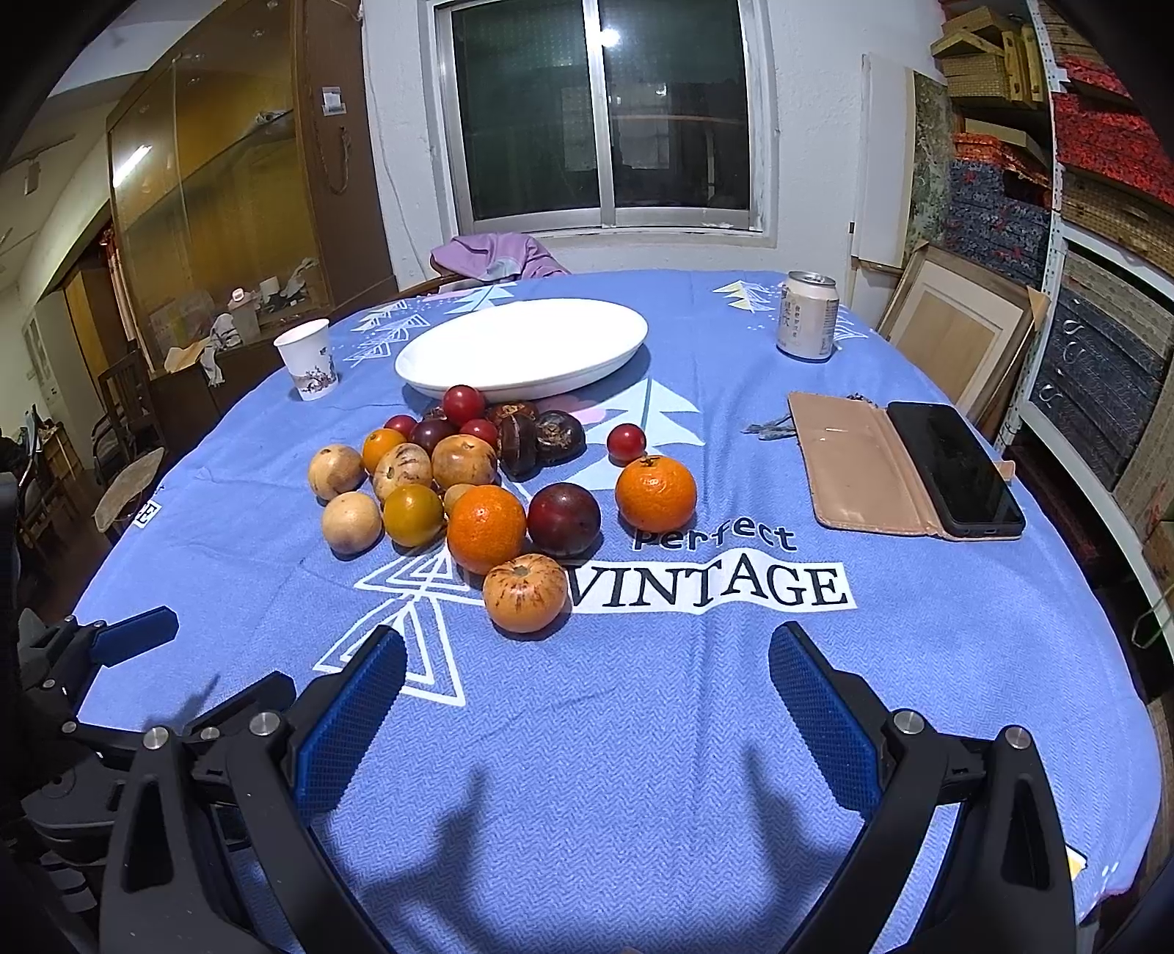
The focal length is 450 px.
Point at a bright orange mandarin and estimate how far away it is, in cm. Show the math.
Position in the image: (654, 488)
Endpoints: (615, 493), (696, 493)
Size in the image = 696 - 615 = 81 px
Actual size ≈ 4.4 cm
Distance from the camera = focal length * actual size / size in the image = 450 * 4.4 / 81 = 24.4 cm
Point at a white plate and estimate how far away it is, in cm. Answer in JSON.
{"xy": [552, 346], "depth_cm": 47.1}
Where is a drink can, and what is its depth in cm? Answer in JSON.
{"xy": [808, 306], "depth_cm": 39.4}
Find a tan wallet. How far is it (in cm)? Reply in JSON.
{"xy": [862, 475], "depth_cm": 27.7}
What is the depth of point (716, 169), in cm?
123.6
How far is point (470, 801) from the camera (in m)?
0.147
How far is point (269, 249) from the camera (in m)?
1.052
